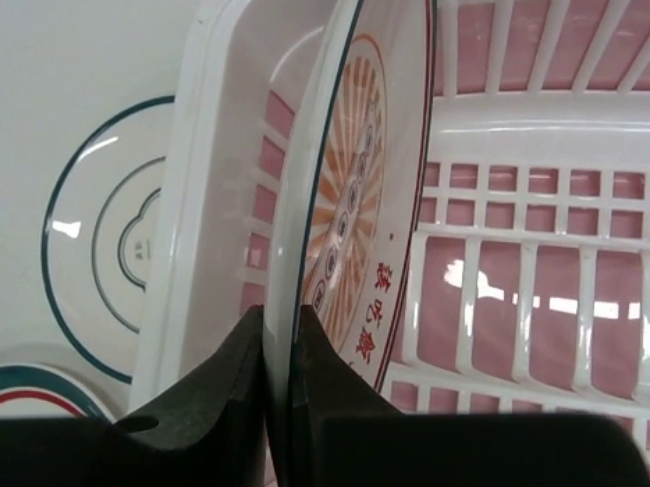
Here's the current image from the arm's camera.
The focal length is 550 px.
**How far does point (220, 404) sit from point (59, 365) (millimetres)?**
Roughly 316 millimetres

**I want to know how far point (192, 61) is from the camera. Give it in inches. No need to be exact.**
Roughly 7 inches

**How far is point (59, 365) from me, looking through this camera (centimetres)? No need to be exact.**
Roughly 35 centimetres

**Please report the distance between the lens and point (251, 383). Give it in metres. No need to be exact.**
Roughly 0.09 metres

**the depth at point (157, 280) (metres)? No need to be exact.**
Roughly 0.18 metres

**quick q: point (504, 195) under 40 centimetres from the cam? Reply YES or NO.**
YES

